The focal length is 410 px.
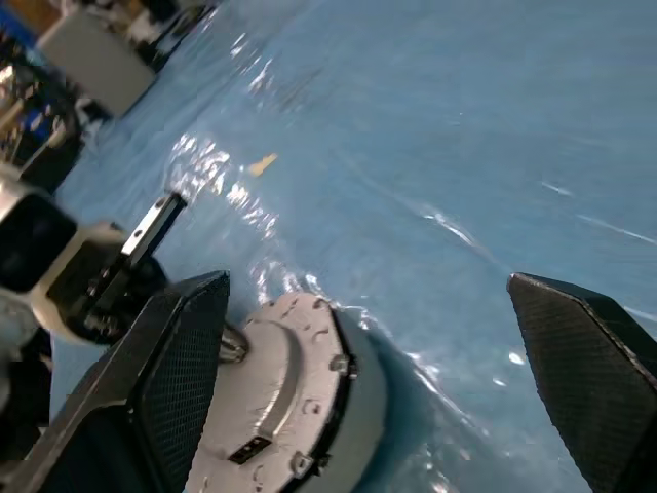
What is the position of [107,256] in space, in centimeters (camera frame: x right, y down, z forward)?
(-11.0, 0.3, 20.6)

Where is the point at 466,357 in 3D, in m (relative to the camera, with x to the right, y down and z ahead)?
(0.058, 0.043, 0.162)

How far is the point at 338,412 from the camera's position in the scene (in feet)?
0.46

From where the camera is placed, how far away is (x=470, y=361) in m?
0.16

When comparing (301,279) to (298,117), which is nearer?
(301,279)

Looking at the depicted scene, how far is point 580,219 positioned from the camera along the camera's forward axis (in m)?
0.17

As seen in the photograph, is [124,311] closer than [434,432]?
No

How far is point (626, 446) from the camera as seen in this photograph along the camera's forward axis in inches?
2.44

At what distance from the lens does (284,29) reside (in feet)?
1.72

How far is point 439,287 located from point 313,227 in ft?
0.33

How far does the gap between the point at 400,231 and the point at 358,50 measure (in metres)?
0.23

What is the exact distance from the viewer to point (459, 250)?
0.19 meters

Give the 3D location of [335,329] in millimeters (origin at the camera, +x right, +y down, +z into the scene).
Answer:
(5, 31, 159)

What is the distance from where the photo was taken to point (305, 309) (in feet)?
0.58

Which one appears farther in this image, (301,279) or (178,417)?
(301,279)

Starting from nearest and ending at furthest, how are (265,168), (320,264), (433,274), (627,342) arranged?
1. (627,342)
2. (433,274)
3. (320,264)
4. (265,168)

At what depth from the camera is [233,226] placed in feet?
1.06

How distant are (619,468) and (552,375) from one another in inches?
0.77

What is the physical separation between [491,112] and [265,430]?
0.20 meters

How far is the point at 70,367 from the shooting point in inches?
13.94

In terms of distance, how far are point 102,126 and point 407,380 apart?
1001mm

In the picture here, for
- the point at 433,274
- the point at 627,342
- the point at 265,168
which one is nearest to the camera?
the point at 627,342

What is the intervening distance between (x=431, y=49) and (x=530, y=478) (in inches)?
11.04
